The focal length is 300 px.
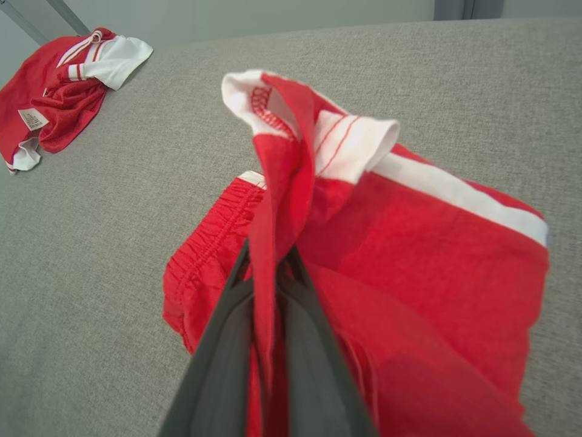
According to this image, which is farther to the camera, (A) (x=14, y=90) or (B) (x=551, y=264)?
(A) (x=14, y=90)

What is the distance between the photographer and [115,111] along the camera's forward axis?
1.074 feet

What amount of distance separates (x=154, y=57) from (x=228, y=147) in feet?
0.751

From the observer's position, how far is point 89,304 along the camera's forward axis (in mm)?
217

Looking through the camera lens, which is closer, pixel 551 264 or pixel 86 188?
pixel 551 264

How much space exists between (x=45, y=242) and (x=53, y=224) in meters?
0.020

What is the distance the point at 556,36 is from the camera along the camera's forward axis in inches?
8.32

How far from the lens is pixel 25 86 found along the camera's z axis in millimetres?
349

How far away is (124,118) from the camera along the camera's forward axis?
0.314 meters

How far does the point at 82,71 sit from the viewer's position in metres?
0.325

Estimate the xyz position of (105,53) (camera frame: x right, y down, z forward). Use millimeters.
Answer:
(-225, -202, 352)

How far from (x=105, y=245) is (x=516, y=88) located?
1.030 ft

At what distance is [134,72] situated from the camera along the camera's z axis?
0.360 metres

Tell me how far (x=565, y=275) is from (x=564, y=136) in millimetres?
80

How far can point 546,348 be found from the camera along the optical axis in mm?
132

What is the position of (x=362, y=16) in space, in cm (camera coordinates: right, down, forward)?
(12.2, -35.1, 55.5)
